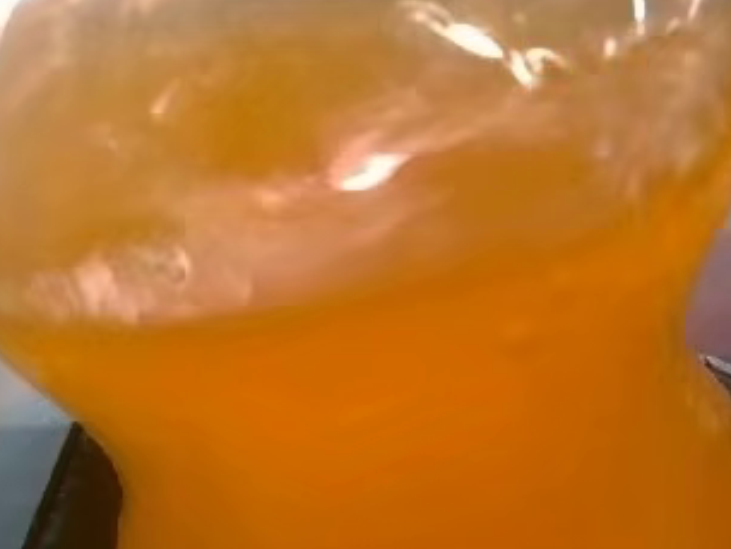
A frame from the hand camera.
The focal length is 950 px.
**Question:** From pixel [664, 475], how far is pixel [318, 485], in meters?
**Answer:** 0.024 m

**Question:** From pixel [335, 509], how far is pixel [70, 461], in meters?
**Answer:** 0.021 m

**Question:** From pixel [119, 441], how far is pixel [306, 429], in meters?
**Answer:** 0.014 m

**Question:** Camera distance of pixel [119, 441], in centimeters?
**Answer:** 6.6 cm

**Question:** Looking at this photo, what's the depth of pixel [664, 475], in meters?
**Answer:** 0.066 m

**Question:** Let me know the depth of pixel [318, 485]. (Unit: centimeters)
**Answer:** 6.2 cm

